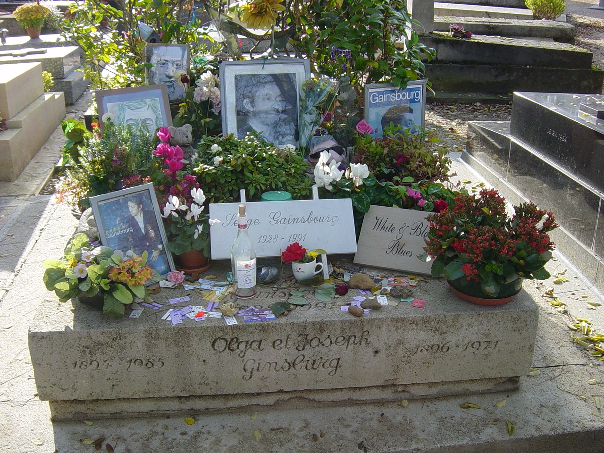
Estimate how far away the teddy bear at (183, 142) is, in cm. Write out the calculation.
Edge pixels: (179, 126), (186, 162)
True size: about 23.3 cm
Apparent size = sqrt((186 - 179)^2 + (162 - 126)^2) = 37 px
Focal length: about 540 px
Distance from the camera = focal length * true size / apparent size = 540 * 23.3 / 37 = 340.1 cm
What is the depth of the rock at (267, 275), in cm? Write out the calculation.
Edge pixels: (256, 275), (279, 275)
True size: about 11.5 cm
Apparent size = 279 - 256 = 23 px
Distance from the camera = focal length * true size / apparent size = 540 * 11.5 / 23 = 270.0 cm
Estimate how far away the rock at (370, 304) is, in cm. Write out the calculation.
Edge pixels: (360, 305), (381, 305)
True size: about 9.7 cm
Apparent size = 381 - 360 = 21 px
Distance from the camera = focal length * true size / apparent size = 540 * 9.7 / 21 = 249.4 cm
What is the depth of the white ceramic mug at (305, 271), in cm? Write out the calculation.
Edge pixels: (292, 269), (323, 266)
True size: about 15.5 cm
Apparent size = sqrt((323 - 292)^2 + (269 - 266)^2) = 31 px
Distance from the camera = focal length * true size / apparent size = 540 * 15.5 / 31 = 270.0 cm
